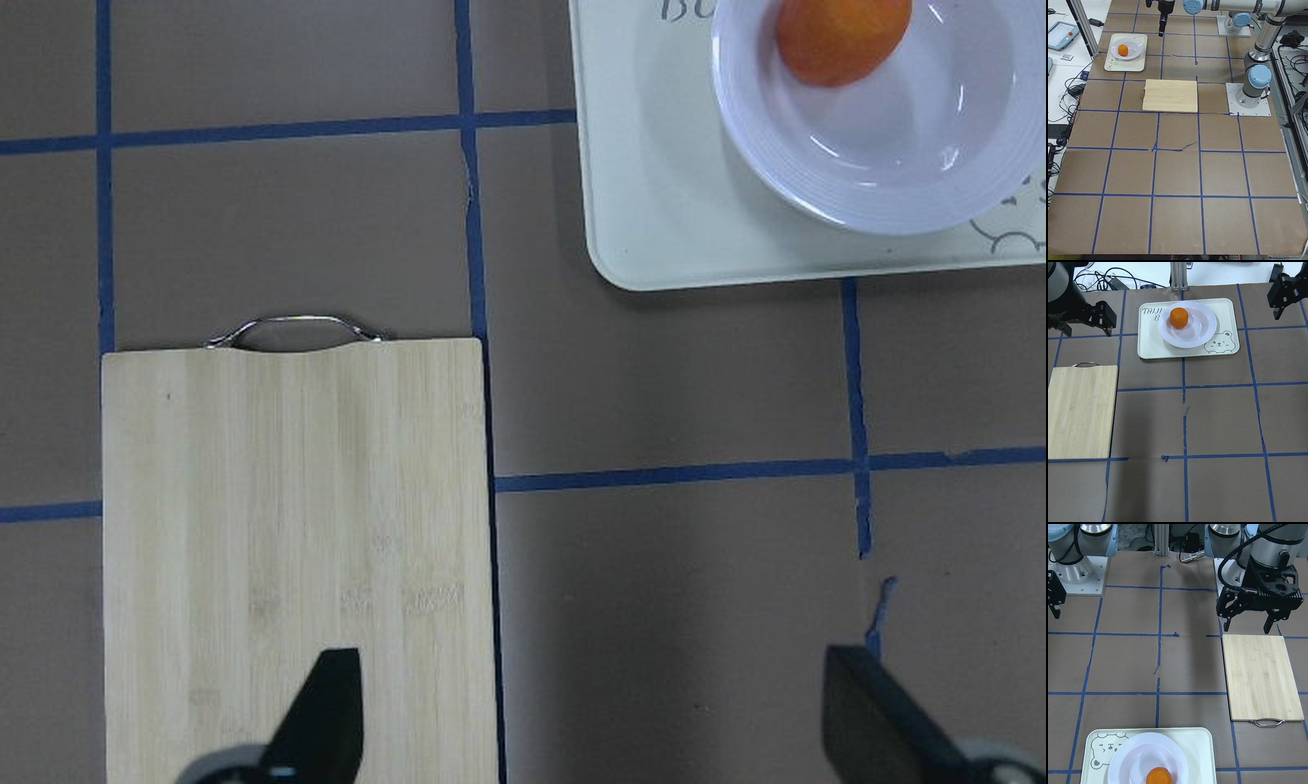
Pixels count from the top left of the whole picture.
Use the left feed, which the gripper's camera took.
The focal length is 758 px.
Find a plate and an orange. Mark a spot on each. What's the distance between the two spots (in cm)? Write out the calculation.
Plate: at (933, 164), depth ≈ 49.3 cm
Orange: at (842, 36), depth ≈ 43.6 cm
Difference across the image ≈ 10.0 cm
Depth difference = 49.3 - 43.6 = 5.7 cm
Total distance = √(difference across the image² + depth difference²) = √(10.0² + 5.7²) = 11.5 cm
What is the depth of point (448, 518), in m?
0.473
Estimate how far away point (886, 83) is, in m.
0.498
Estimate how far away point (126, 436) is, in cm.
47.7
